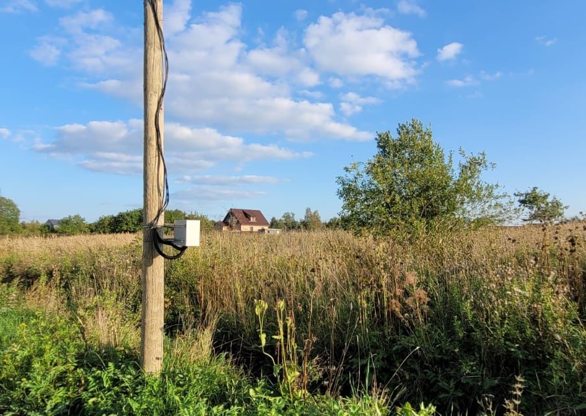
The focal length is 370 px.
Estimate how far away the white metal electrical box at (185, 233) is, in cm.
275.0
